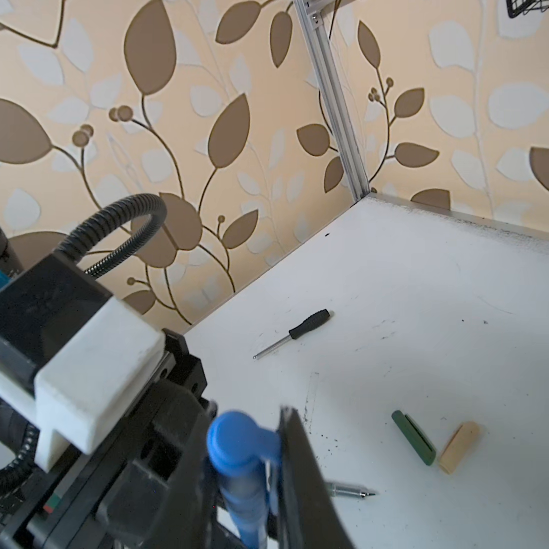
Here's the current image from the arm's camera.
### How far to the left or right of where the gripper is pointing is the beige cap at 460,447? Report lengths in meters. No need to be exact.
Lining my fingers up with the beige cap at 460,447 takes a sideways move of 0.22 meters to the right.

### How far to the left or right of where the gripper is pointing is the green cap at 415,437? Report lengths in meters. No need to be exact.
Lining my fingers up with the green cap at 415,437 takes a sideways move of 0.19 meters to the right.

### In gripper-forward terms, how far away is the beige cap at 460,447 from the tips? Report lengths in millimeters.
Along the tool axis, the beige cap at 460,447 sits beyond the tool tip by 155 millimeters.

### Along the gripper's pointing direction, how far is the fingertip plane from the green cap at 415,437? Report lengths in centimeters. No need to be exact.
Ignoring sideways offset, the green cap at 415,437 is ahead of the fingertips along the gripper's axis by 17 centimeters.

